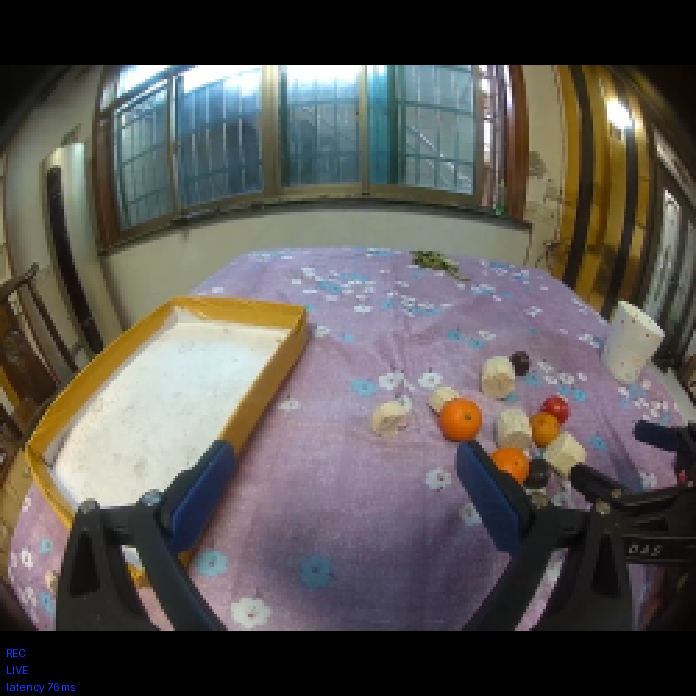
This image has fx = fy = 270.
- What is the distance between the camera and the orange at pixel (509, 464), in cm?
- 15.0 cm.
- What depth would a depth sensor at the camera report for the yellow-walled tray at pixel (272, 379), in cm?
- 23.4 cm.
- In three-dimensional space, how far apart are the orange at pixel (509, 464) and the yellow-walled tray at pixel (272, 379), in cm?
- 20.5 cm.
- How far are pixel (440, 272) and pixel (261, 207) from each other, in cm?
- 104.4 cm.
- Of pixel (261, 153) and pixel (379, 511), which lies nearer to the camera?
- Pixel (379, 511).
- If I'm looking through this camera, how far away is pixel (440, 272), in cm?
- 52.5 cm.
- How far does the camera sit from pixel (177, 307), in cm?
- 34.5 cm.
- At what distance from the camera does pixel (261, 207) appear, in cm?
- 112.7 cm.
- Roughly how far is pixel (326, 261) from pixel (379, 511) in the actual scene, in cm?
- 53.5 cm.
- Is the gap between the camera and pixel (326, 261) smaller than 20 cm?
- No.
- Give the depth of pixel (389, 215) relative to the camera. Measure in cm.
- 112.2 cm.
